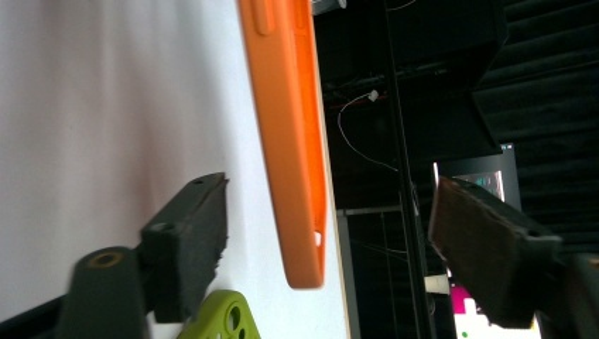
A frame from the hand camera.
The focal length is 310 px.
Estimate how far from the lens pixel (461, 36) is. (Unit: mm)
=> 1180 mm
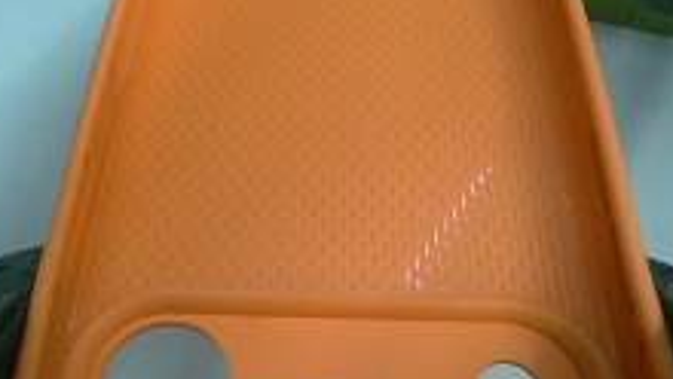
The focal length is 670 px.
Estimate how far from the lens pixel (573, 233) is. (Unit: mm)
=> 87 mm
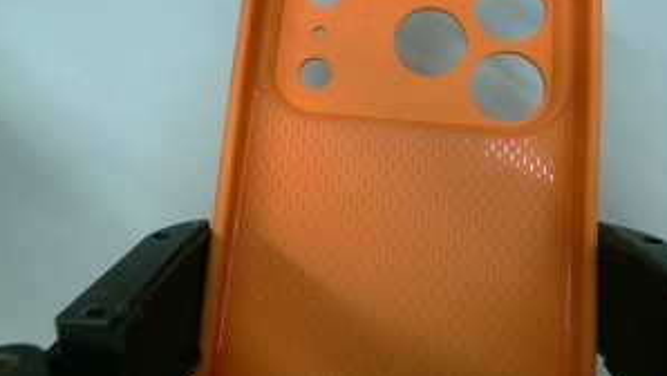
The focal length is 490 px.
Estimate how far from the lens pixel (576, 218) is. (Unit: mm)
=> 87 mm
